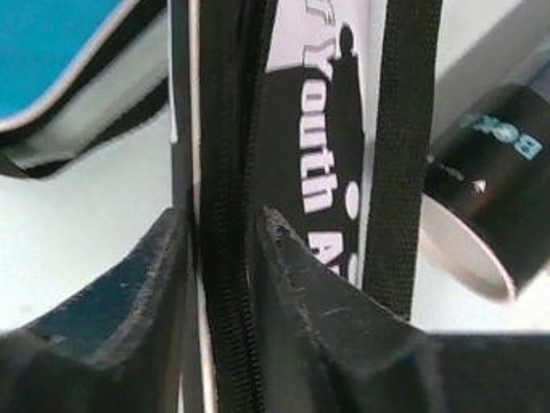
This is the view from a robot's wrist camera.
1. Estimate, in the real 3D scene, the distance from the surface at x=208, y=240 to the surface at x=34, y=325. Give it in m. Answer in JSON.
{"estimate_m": 0.055}
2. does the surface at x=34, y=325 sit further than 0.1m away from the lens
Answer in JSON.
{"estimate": false}
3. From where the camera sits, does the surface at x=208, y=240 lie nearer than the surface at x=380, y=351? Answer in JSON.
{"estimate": false}
